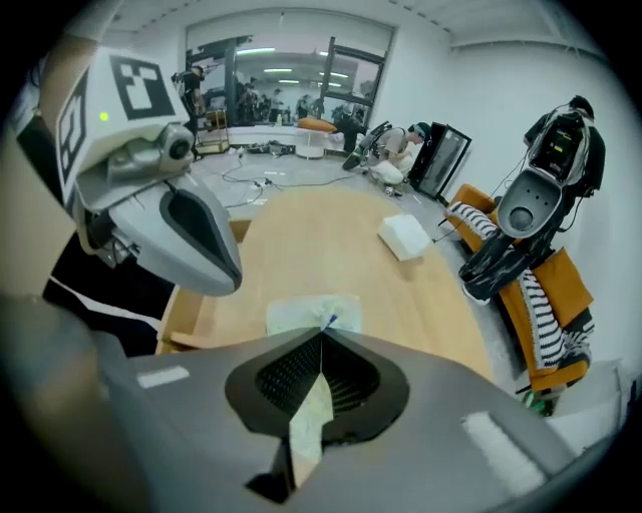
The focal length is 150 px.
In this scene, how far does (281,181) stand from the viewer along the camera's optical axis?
1.46 meters

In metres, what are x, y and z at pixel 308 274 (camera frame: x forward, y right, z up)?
(0.260, -0.027, -0.039)

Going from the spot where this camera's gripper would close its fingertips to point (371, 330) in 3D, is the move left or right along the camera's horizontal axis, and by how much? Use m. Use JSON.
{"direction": "right", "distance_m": 0.078}

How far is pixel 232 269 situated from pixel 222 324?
115 mm

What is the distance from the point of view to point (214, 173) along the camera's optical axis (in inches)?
58.07

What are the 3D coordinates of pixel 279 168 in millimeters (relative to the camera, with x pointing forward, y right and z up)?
(1698, -555, 1029)

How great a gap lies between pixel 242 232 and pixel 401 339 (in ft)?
1.54

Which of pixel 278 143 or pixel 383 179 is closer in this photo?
pixel 383 179

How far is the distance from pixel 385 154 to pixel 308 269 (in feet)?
5.92

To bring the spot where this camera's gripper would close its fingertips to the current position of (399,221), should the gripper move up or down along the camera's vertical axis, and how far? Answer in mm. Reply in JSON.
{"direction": "up", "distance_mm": 117}

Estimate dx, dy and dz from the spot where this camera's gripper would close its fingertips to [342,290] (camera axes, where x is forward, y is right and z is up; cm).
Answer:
(14.2, 3.8, -1.1)

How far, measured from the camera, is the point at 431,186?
1.85 m

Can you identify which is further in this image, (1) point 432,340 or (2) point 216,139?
(2) point 216,139

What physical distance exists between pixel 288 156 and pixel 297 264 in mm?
2371

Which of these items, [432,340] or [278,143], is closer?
[432,340]

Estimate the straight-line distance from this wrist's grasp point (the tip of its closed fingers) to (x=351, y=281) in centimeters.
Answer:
16.6

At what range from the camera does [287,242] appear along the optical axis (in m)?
0.30

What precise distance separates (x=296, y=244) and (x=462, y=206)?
5.060 feet

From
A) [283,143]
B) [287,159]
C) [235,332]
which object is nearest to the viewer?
[235,332]

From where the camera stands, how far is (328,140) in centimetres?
225.5

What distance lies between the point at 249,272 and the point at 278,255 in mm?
60

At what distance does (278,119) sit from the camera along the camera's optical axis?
204.7cm

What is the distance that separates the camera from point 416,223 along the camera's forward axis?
284 mm

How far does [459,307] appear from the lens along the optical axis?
0.25 meters

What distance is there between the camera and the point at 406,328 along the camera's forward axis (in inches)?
8.46

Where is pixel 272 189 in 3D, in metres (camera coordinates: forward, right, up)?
(1.321, -0.486, 0.582)

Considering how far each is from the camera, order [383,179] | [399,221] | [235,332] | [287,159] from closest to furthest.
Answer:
1. [235,332]
2. [399,221]
3. [383,179]
4. [287,159]
